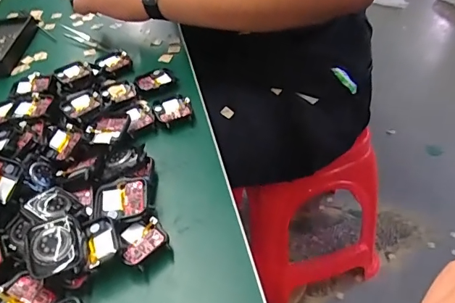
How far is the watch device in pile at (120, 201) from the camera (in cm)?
32.3
